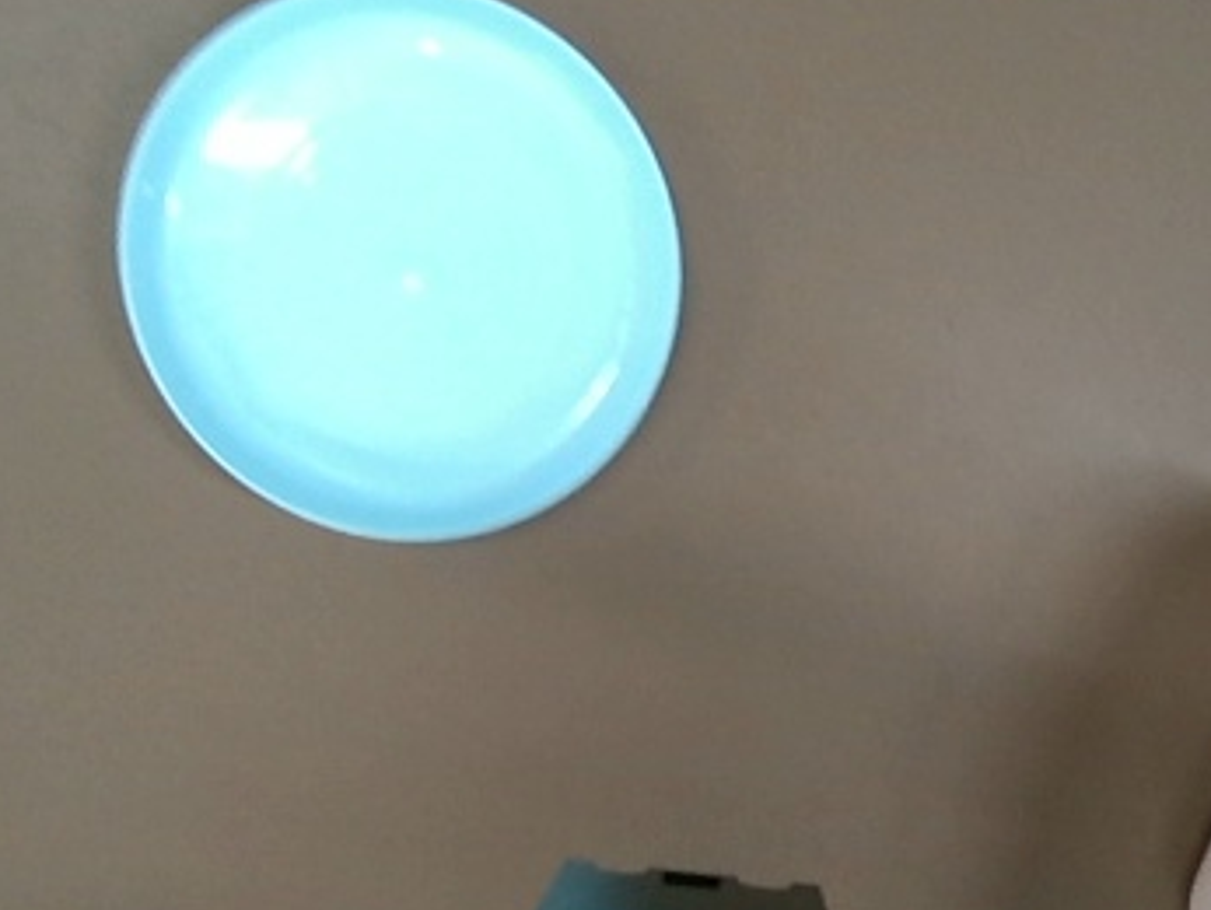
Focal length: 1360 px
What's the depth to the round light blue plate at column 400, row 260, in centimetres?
47.0 centimetres.
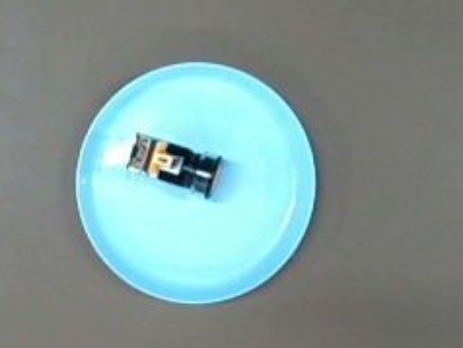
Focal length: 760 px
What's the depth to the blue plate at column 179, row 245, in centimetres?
60.4 centimetres.
